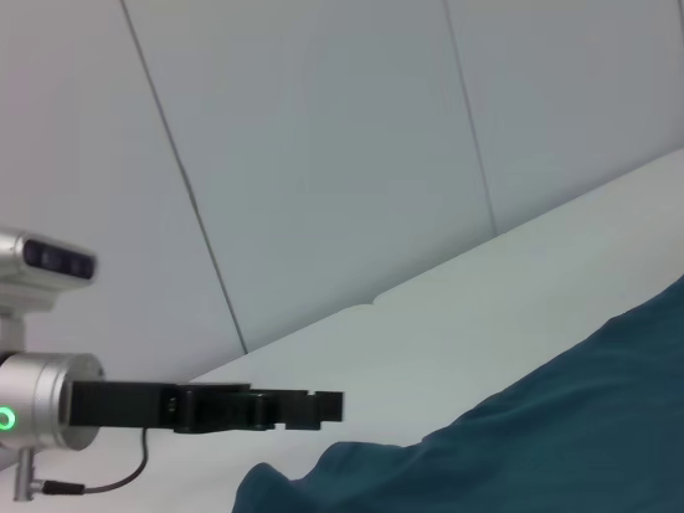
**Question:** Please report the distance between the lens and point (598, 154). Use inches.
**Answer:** 43.1

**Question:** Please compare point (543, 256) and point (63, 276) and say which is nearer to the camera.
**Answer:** point (63, 276)

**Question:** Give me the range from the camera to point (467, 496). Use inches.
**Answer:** 20.0

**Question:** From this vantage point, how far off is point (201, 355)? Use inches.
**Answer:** 35.8

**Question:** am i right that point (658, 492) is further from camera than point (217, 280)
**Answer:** No

